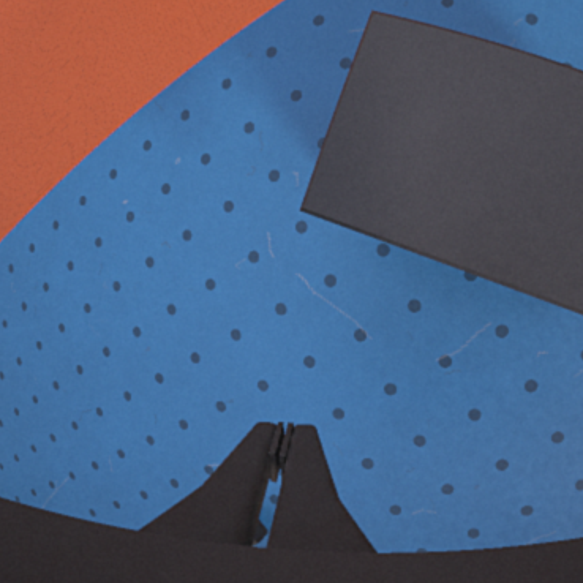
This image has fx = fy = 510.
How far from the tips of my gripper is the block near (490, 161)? 83 mm
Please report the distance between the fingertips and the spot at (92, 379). 175 mm
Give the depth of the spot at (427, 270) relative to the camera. 195 mm
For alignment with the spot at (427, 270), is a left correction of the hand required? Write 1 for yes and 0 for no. 0
